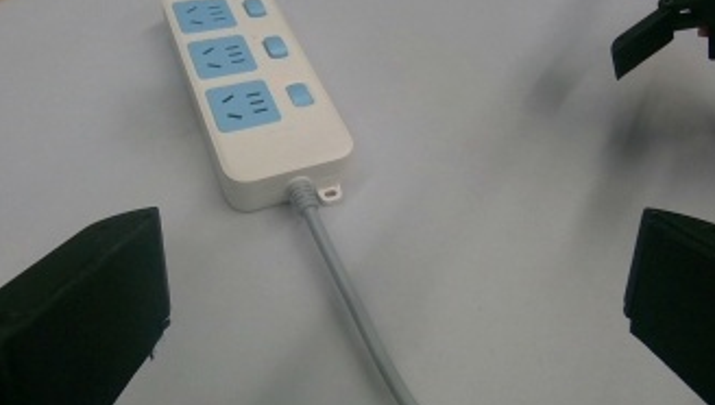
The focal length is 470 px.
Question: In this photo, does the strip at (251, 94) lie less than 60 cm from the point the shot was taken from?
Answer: yes

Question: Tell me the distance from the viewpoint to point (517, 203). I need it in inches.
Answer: The camera is 11.2 in from point (517, 203).

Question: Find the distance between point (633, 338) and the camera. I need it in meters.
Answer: Its depth is about 0.247 m.

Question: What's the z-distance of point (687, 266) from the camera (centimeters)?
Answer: Around 7.4 cm.

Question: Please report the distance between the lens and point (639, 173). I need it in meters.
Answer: 0.314 m from the camera.

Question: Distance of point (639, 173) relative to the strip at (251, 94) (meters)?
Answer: It comes to 0.255 m.

